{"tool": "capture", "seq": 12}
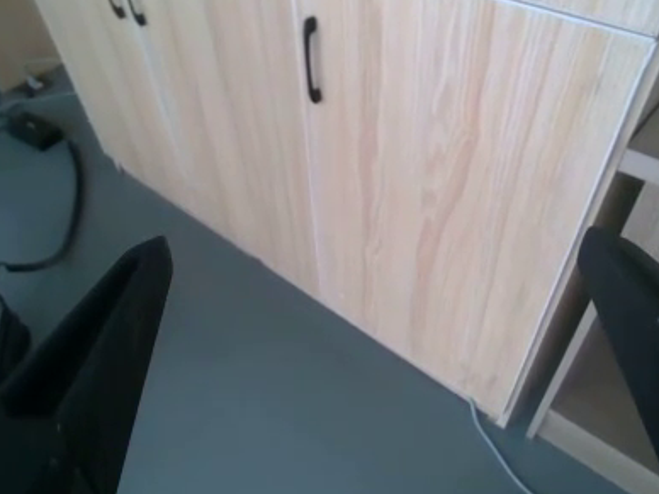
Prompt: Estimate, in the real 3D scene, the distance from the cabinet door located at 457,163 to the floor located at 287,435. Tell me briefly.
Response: 58.5cm or so.

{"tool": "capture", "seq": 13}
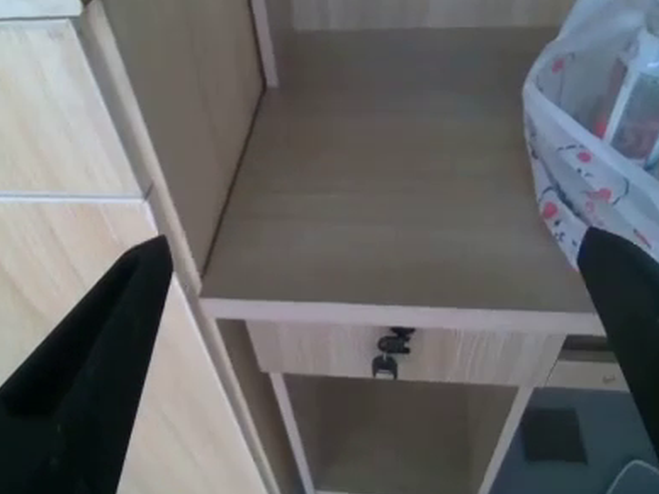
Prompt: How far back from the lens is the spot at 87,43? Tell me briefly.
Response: Somewhere near 30.9cm.

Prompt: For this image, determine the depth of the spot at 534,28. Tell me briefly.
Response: Looks like 68.7cm.

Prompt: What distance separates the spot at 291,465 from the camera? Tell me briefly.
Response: Roughly 84.7cm from the viewpoint.

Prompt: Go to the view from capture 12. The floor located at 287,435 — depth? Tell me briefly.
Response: 99.7cm.

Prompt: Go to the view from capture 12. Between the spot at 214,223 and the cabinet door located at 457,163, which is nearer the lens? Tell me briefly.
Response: The cabinet door located at 457,163 is the nearer one.

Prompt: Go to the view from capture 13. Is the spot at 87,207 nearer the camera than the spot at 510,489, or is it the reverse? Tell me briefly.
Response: The spot at 87,207, by the look of it.

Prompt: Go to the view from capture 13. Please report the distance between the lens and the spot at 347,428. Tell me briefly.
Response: I'd estimate 92.1cm.

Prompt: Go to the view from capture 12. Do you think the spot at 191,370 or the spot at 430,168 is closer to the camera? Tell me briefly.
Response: The spot at 430,168.

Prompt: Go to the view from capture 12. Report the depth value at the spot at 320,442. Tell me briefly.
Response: Maybe 98.6cm.

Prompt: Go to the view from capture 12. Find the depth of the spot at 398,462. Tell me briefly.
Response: The camera is 96.0cm from the spot at 398,462.

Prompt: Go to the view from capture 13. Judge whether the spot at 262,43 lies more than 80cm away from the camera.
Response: Nope.

